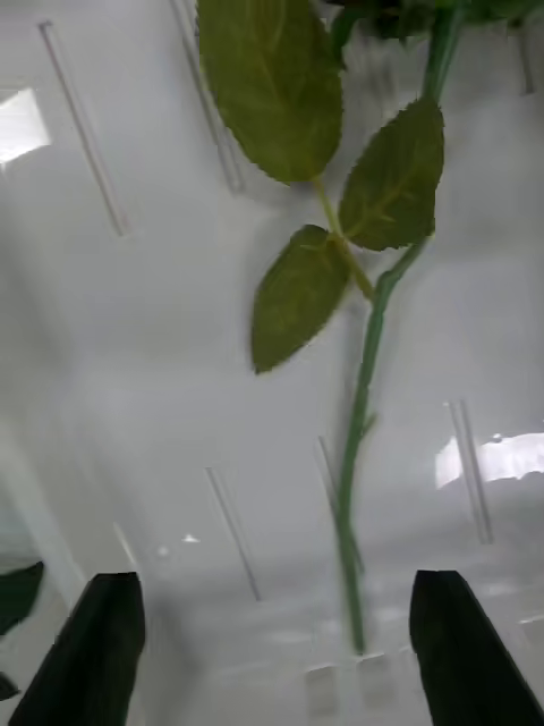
distance camera to the green stem @ (350,455) ... 7 inches
which nearer the surface at (128,174) or the surface at (355,554) ... the surface at (128,174)
the surface at (184,67)/the surface at (51,355) closer to camera ... the surface at (184,67)
farther from viewpoint the surface at (459,458) vs the surface at (162,40) ... the surface at (459,458)
range the green stem @ (350,455) to the surface at (459,458) ... 2 inches
the surface at (389,302) depth estimate ... 7 inches
true distance the surface at (355,554) to the surface at (184,67) ... 8 inches
